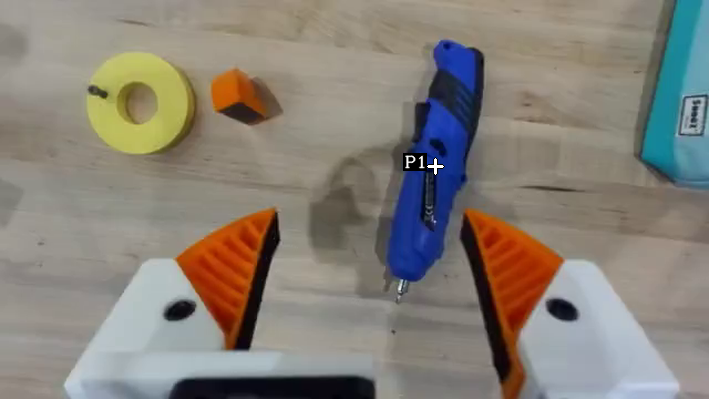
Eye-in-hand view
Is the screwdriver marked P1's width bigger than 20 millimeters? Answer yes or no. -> yes
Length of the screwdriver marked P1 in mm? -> I'd say 200 millimeters.
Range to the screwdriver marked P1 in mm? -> Estimated at 332 millimeters.
